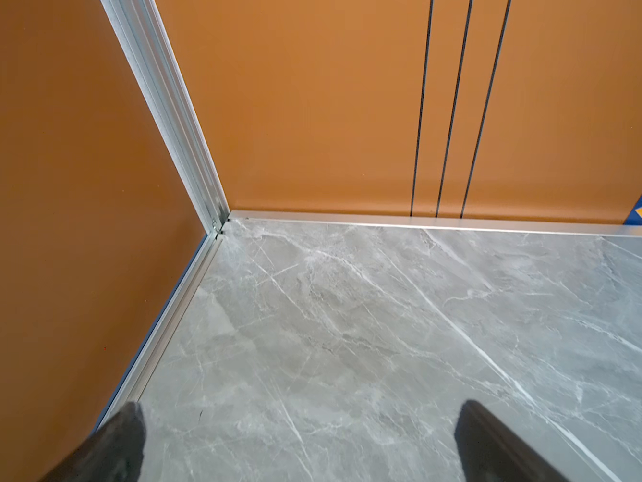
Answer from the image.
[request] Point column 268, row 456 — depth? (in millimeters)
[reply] 297 mm
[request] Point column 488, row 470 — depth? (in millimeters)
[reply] 85 mm
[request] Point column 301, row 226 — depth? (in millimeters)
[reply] 505 mm
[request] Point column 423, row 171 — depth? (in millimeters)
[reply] 468 mm
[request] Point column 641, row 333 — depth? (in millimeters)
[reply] 341 mm
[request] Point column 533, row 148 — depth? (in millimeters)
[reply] 419 mm
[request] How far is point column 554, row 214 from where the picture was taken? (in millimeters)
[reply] 474 mm
